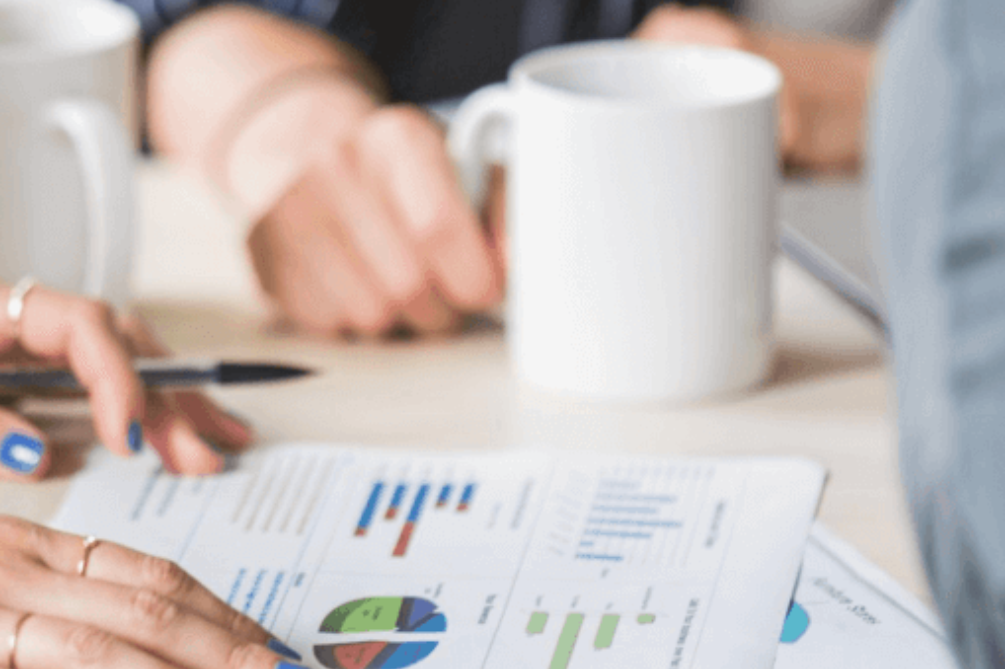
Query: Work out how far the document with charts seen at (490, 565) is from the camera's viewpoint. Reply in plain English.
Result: The scene depth at the document with charts seen at (490, 565) is 79.1 centimetres.
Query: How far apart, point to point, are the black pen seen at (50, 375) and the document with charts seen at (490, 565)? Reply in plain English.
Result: The segment joining the black pen seen at (50, 375) and the document with charts seen at (490, 565) has a length of 16.4 centimetres.
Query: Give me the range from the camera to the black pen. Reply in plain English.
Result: In camera coordinates, the black pen has a depth of 88.8 centimetres.
